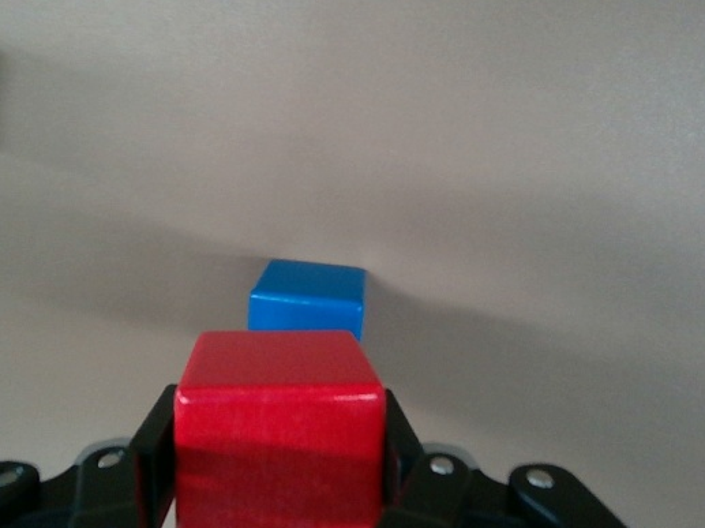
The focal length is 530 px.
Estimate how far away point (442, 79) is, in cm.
24.3
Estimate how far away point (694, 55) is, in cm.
23.0
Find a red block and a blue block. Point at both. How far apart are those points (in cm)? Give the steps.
Red block: pixel (278, 411), depth ≈ 12.9 cm
Blue block: pixel (296, 295), depth ≈ 22.9 cm
Offset in the image plane ≈ 1.5 cm
Depth offset = 22.9 − 12.9 = 10.0 cm
Straight-line distance = √(offset in the image plane² + depth offset²) = √(1.5² + 10.0²) = 10.1 cm
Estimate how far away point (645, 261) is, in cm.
25.4
